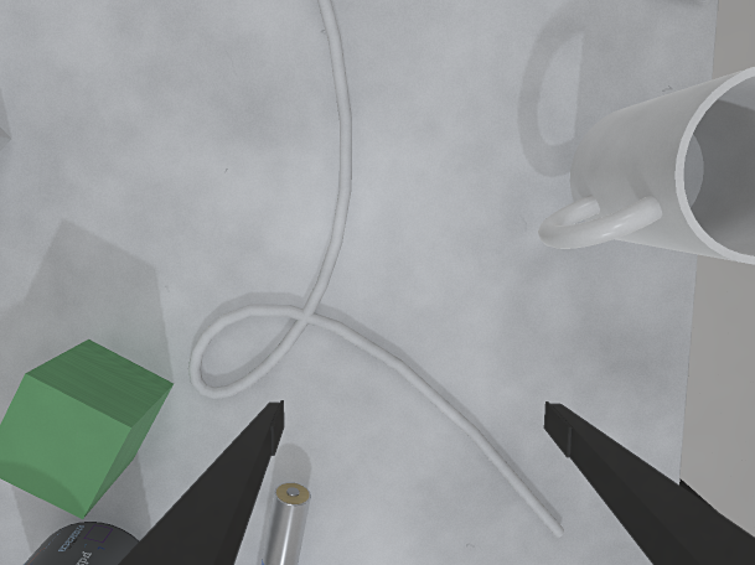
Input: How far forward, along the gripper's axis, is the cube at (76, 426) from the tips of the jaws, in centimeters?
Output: 7.2 centimeters
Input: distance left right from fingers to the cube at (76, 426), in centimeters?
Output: left 14.7 centimeters
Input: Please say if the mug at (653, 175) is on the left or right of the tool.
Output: right
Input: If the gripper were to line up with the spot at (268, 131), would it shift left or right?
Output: left
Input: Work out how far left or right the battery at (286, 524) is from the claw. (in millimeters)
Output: left 57 millimeters
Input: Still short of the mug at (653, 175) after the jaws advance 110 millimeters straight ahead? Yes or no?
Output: no
